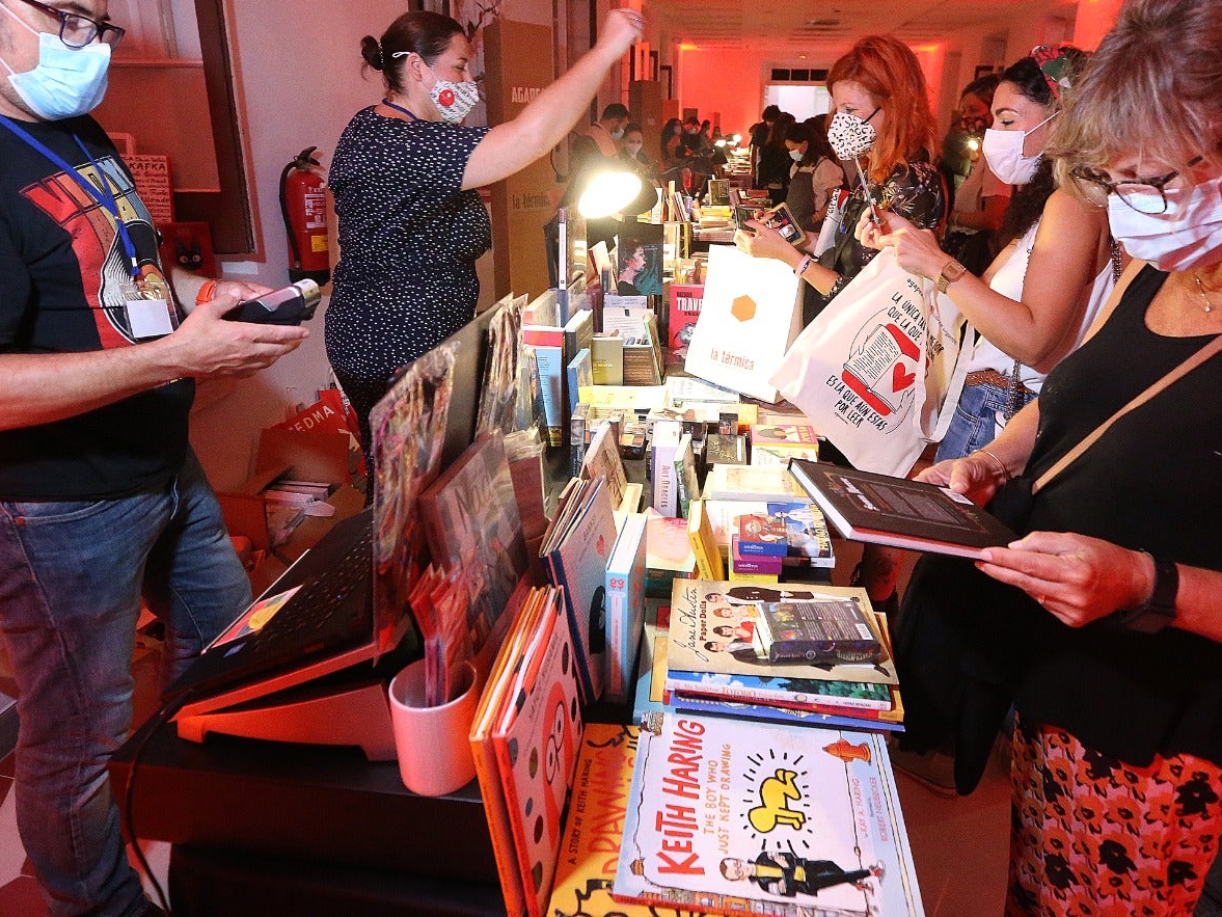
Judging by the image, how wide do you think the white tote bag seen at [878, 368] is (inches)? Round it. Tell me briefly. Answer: Just about 15 in.
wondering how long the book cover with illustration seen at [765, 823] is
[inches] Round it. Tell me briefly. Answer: I'd put the book cover with illustration seen at [765, 823] at 10 in.
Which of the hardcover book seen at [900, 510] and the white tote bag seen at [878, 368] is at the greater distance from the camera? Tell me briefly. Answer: Probably the white tote bag.
